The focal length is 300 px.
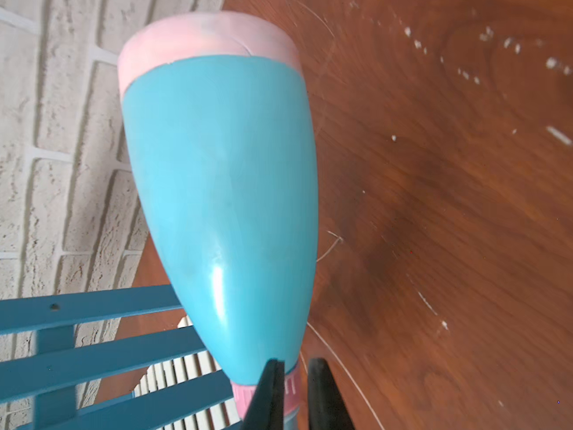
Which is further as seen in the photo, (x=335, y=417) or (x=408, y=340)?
(x=408, y=340)

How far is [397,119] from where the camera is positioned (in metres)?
0.174

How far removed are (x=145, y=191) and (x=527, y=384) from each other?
170 mm

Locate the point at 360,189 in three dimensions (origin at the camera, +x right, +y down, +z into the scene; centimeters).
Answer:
(4.9, -1.6, 19.2)

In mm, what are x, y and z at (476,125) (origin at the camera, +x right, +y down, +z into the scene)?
(94, -41, 141)

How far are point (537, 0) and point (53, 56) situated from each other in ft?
1.488

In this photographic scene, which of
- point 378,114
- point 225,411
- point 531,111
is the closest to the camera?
point 531,111

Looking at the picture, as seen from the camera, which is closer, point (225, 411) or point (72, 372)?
point (72, 372)

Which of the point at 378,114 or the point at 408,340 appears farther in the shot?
the point at 378,114

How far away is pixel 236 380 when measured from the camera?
0.102m

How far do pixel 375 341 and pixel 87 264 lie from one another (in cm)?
54.5

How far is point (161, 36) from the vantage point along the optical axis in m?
0.102

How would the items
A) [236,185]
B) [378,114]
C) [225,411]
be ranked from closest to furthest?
1. [236,185]
2. [378,114]
3. [225,411]

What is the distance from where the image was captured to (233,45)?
102mm

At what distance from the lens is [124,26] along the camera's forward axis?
0.366 metres

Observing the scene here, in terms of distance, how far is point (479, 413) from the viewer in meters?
0.135

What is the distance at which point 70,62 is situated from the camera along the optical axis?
0.364m

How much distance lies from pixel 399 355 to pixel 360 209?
3.24 inches

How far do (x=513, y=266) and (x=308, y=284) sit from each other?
9.4cm

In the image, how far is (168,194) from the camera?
0.100 meters

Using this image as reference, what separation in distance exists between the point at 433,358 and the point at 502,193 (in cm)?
8.4

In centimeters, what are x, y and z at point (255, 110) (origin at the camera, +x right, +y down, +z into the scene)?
(-1.0, -3.3, 10.0)

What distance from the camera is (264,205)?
0.099 m
